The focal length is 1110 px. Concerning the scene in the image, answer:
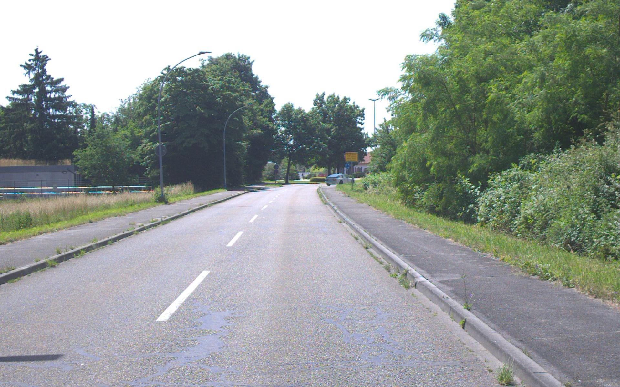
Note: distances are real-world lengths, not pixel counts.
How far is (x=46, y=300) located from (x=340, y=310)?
3.99m

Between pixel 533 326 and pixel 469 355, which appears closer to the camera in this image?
pixel 469 355

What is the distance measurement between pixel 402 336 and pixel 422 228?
682 inches

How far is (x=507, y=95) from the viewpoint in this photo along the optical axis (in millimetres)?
34301

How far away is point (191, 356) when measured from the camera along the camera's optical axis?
9.20 m

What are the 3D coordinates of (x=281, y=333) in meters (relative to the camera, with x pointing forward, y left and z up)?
(10.58, 0.25, -1.37)

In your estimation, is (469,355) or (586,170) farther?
(586,170)

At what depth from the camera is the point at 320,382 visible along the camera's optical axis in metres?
8.13

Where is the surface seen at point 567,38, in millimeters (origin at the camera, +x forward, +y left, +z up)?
(32084, -7527, 4362)

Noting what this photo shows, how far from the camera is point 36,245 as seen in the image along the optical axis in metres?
23.3

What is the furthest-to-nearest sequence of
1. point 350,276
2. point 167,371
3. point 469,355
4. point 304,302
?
point 350,276 → point 304,302 → point 469,355 → point 167,371

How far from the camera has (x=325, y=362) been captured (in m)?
8.94

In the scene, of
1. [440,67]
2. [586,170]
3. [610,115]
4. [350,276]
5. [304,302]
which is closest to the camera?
[304,302]

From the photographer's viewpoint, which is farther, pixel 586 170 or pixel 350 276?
pixel 586 170

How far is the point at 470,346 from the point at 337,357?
1.30 meters

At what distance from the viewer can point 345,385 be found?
807 centimetres

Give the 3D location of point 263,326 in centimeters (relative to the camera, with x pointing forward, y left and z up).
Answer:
(1107, 44, -136)

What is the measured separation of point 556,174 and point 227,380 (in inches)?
863

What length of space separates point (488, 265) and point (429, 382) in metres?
8.91

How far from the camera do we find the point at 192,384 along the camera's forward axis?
8.03m

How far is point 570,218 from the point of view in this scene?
24.2 metres

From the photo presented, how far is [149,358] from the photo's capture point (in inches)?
358

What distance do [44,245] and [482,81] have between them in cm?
1791
